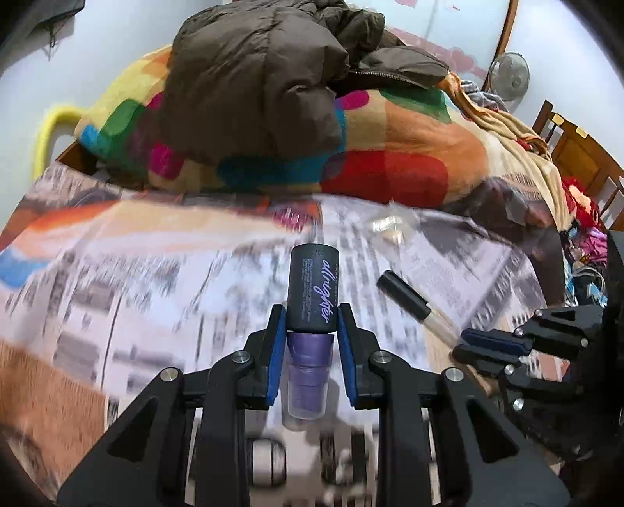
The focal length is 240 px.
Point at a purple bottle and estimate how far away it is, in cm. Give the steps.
Location: (312, 296)
Edges: (290, 330), (333, 332)
Span in pixels = sqrt((333 - 290)^2 + (332 - 330)^2) = 43 px
Actual span: about 2.0 cm
Distance from the camera = focal length * actual span / span in pixels = 240 * 2.0 / 43 = 11.2 cm
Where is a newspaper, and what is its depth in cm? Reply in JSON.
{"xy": [155, 273], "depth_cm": 15.5}
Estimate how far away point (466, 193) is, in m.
0.281
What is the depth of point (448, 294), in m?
0.178
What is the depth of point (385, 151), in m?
0.274
